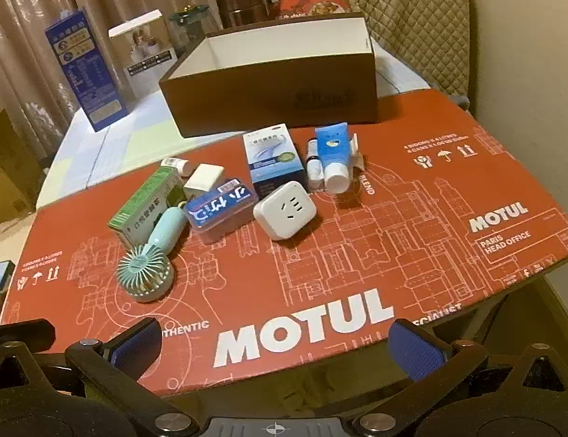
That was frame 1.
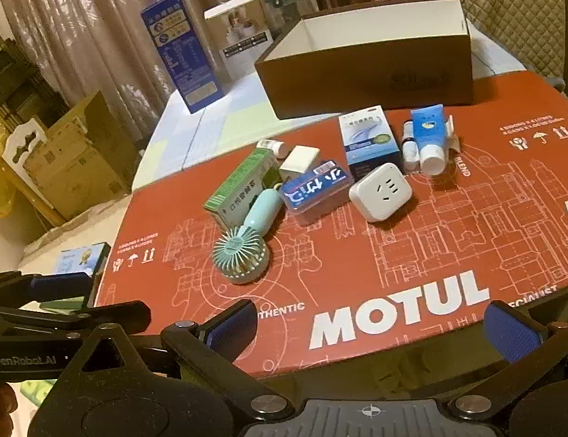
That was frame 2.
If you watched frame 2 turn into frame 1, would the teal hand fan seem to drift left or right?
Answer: left
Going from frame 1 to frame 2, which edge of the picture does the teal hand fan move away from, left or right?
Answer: left
